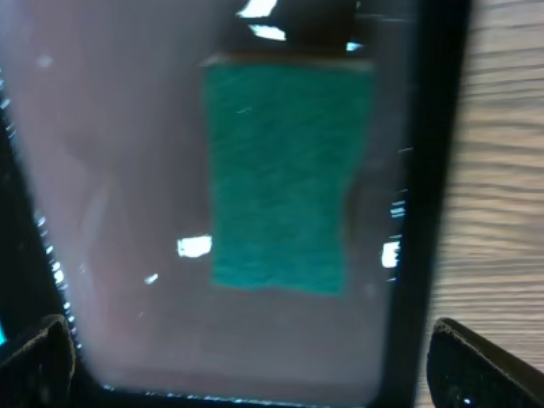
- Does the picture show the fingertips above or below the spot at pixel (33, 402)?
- above
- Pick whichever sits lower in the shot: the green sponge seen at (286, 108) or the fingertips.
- the fingertips
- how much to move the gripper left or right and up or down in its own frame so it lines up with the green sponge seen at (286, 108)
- 1.5 centimeters to the right / 2.3 centimeters up
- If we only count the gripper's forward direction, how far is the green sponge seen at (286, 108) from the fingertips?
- 10.2 centimeters
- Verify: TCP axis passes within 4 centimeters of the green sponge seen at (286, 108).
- yes
